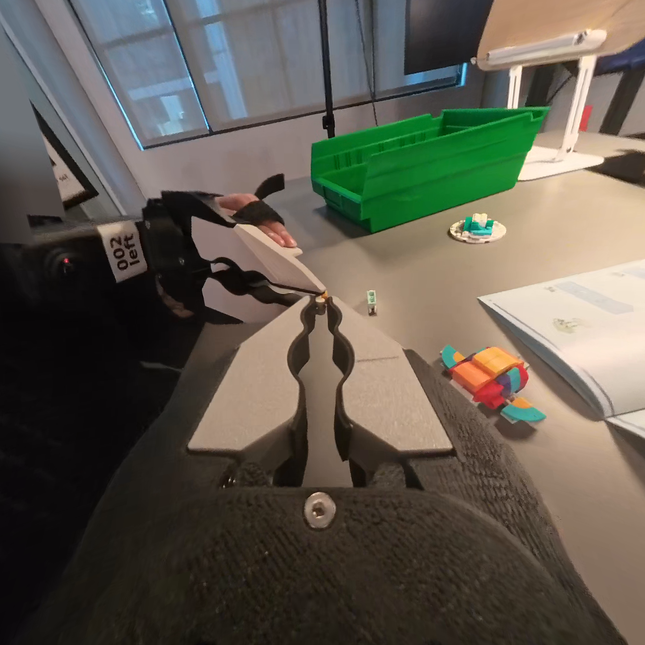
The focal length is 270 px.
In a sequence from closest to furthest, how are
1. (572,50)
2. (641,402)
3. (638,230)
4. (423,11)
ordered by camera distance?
(641,402) < (638,230) < (572,50) < (423,11)

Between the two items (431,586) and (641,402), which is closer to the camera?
(431,586)

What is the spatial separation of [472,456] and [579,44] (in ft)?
1.947

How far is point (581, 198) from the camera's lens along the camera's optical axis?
37.6 centimetres

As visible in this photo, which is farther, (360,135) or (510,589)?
(360,135)

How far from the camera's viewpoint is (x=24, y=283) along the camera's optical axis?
145mm

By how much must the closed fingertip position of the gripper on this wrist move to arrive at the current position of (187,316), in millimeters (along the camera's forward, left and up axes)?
(153, 153, -7)

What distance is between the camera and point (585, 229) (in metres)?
0.315

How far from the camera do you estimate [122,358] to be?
0.808ft

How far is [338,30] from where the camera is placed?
2133 mm

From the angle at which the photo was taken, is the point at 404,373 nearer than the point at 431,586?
No

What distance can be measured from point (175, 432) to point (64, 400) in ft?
0.559

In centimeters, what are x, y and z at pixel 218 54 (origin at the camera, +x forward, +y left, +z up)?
(221.8, 84.9, 219.9)

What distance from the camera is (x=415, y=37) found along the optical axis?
3.687 ft

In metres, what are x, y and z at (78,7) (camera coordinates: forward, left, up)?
(2.046, 1.848, 2.384)

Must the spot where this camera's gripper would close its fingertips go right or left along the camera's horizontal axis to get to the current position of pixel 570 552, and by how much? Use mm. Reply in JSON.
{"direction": "right", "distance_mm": 110}

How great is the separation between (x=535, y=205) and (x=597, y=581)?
0.428 metres

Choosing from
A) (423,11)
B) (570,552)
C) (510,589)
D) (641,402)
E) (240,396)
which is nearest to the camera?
(510,589)

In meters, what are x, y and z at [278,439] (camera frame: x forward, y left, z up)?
(0.068, 0.011, -0.030)

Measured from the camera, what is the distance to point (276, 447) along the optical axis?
69 mm

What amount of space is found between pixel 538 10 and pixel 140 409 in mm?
789

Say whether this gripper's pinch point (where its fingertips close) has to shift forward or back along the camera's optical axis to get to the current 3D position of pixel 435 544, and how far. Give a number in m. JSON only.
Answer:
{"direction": "back", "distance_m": 0.107}

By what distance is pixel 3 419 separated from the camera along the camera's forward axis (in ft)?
0.470

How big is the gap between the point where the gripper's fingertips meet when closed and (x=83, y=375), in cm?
18.9

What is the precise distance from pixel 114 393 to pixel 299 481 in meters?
0.168

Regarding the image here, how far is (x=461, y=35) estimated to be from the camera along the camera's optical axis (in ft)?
3.651

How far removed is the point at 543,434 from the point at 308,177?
2.412 feet
